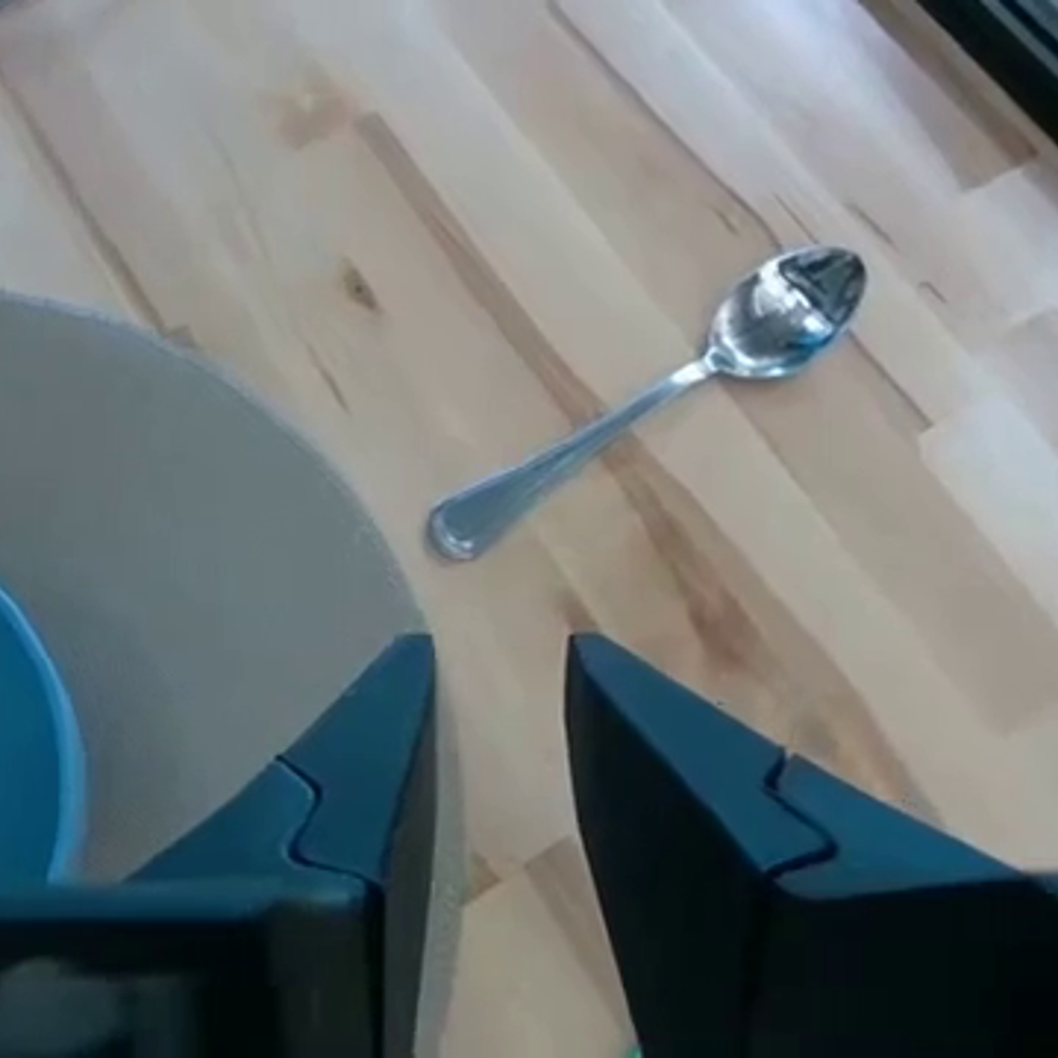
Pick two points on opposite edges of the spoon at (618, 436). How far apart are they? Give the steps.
Physical size ≈ 17.9 cm
Opposite edges: (453, 559), (859, 259)
Size in the image = sqrt((859 - 453)^2 + (559 - 259)^2) = 505 px
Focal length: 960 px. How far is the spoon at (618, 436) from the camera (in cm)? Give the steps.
Distance from the camera = focal length * physical size / size in the image = 960 * 17.9 / 505 = 34.0 cm
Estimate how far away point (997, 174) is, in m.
0.378
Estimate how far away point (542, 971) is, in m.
0.281
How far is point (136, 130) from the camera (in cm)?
37.7
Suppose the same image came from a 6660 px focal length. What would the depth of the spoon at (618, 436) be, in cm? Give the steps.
Distance from the camera = focal length * physical size / size in the image = 6660 * 17.9 / 505 = 236.1 cm
